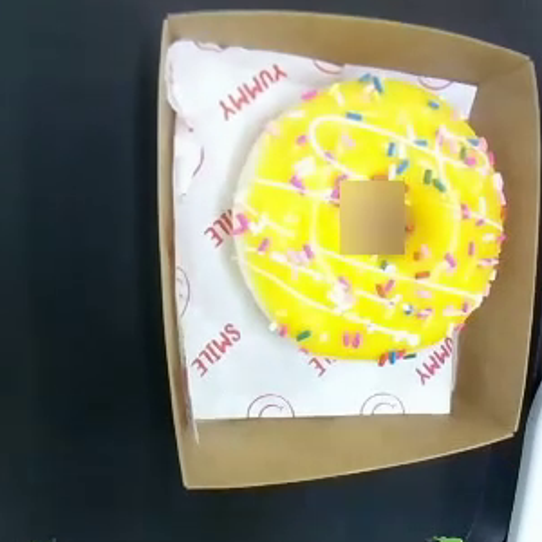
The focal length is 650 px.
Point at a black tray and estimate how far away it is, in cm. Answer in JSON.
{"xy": [0, 266], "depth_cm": 20.0}
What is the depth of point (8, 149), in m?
0.192
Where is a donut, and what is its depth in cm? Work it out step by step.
Location: (367, 239)
Edges: (351, 359), (385, 80)
Apparent span = √((385 - 351)² + (359 - 80)²) = 281 px
Actual span ≈ 9.0 cm
Distance from the camera = focal length × actual span / apparent span = 650 × 9.0 / 281 = 20.8 cm
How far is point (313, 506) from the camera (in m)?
0.258
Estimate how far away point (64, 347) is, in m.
0.213
